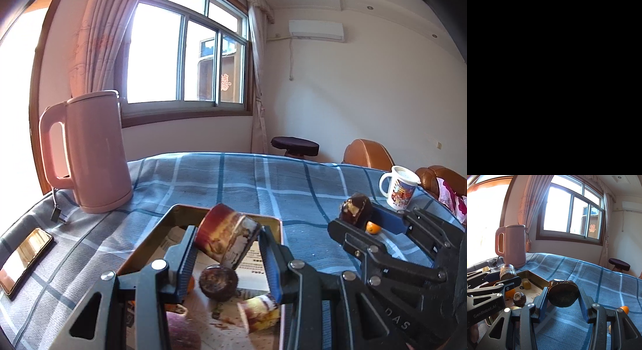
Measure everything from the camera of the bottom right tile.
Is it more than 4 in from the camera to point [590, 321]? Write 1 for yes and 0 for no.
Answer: 0
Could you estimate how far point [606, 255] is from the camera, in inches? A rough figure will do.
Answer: 78 in
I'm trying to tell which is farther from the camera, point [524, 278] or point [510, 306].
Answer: point [524, 278]
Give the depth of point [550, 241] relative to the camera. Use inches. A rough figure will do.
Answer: 51 in
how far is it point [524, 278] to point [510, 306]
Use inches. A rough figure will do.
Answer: 5 in
